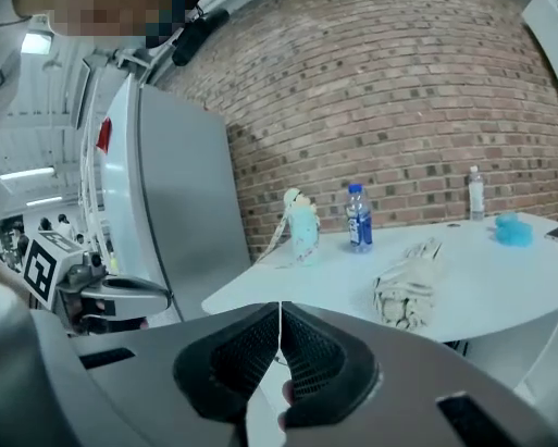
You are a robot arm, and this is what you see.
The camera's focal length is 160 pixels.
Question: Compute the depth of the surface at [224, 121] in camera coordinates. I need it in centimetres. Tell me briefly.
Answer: The surface at [224, 121] lies at roughly 83.9 centimetres from the camera.

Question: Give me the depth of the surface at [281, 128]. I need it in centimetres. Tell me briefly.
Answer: The surface at [281, 128] appears at a camera distance of 78.1 centimetres.

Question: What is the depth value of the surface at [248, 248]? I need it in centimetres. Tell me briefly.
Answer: In camera coordinates, the surface at [248, 248] has a depth of 102.4 centimetres.

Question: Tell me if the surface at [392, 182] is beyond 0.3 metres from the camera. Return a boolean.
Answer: true

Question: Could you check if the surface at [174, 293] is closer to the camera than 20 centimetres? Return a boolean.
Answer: false

